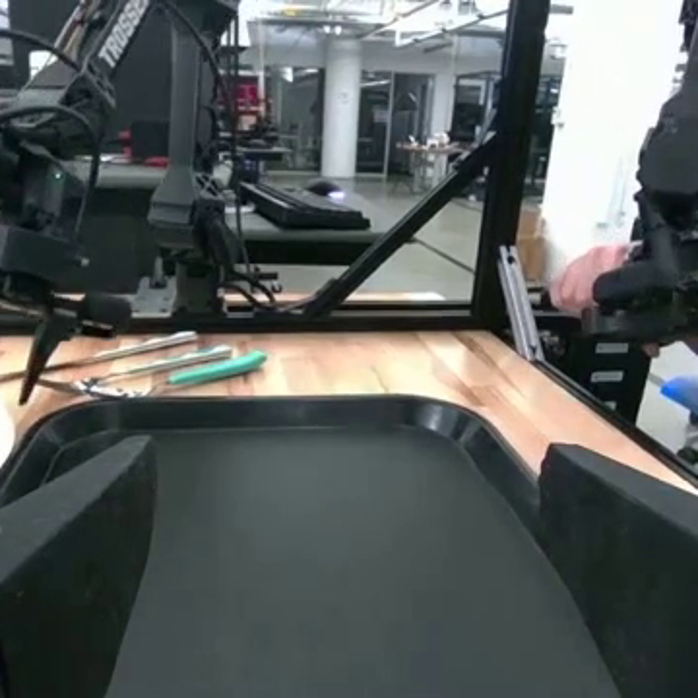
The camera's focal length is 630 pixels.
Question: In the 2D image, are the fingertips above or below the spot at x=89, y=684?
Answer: above

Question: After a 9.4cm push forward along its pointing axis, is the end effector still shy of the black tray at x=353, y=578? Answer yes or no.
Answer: yes

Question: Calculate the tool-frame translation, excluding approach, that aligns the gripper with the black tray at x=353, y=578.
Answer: 2.5cm right, then 19.1cm down

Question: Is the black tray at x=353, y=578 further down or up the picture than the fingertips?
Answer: down

